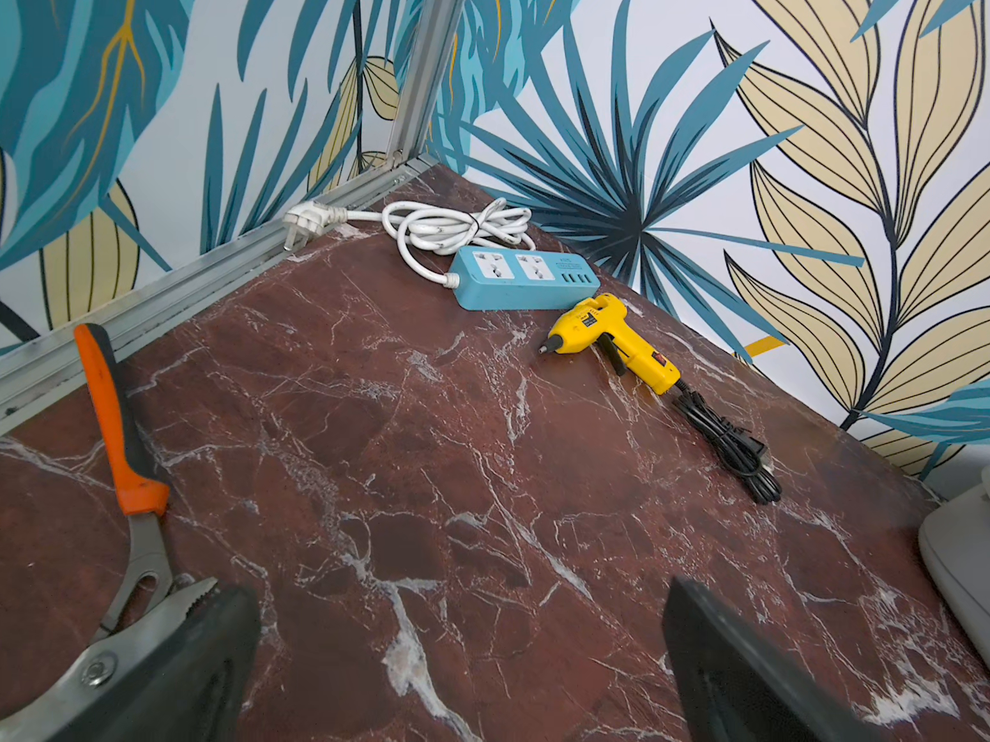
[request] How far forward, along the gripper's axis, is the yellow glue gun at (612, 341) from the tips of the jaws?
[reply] Approximately 12.5 in.
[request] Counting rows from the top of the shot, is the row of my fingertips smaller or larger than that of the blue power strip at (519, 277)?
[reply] Larger.
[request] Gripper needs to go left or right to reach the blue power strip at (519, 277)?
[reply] Right.
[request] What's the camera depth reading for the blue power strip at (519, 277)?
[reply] Approximately 15.9 in.
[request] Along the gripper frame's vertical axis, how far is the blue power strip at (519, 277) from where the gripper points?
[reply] Down 1.3 in.
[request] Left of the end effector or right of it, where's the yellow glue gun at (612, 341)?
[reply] Right.
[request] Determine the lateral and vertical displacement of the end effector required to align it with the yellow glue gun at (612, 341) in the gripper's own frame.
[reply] Right 5.8 in / down 3.5 in.
